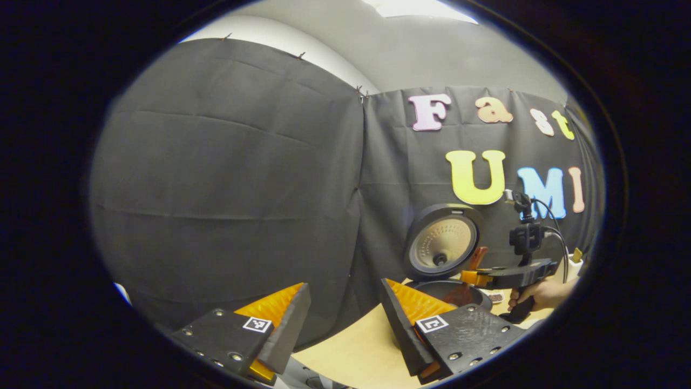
Prompt: Quick one: depth of the surface at (436, 225)? Round it.
Response: Its depth is about 42 cm.

Prompt: Quick one: depth of the surface at (386, 230)? Round it.
Response: Its depth is about 97 cm.

Prompt: Quick one: depth of the cooker at (442, 243)? Round it.
Response: Its depth is about 44 cm.

Prompt: Quick one: depth of the surface at (374, 140)? Round it.
Response: Its depth is about 110 cm.

